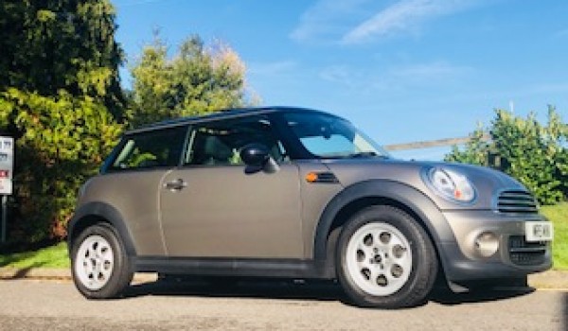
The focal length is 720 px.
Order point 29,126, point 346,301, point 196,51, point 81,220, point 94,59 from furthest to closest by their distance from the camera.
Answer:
1. point 196,51
2. point 94,59
3. point 29,126
4. point 81,220
5. point 346,301

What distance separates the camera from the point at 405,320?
4469mm

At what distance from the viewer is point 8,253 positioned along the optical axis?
40.6 ft

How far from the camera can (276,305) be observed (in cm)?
542

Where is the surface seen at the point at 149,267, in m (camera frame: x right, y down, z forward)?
(-1.15, 0.87, 6.11)

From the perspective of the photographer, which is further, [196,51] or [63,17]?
[196,51]

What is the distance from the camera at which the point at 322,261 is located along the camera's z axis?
518 cm

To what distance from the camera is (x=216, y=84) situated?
39.7m

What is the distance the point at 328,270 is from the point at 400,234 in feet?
2.05

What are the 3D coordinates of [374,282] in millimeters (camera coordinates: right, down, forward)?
(627, 811, 4980)

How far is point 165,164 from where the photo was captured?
6.23m

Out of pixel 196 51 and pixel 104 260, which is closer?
pixel 104 260

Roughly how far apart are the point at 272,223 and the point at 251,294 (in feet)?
4.34

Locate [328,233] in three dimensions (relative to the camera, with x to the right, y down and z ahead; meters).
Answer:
(0.32, 0.49, 5.16)

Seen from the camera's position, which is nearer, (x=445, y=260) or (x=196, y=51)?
(x=445, y=260)

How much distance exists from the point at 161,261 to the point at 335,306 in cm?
163

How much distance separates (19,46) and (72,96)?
1403 millimetres

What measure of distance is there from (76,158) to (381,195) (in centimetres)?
896

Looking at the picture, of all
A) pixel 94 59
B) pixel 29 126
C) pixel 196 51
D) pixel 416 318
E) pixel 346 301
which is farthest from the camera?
pixel 196 51

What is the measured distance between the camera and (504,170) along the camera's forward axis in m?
11.9

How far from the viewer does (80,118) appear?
13.3m

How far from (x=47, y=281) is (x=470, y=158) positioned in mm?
7143

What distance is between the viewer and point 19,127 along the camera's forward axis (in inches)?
504
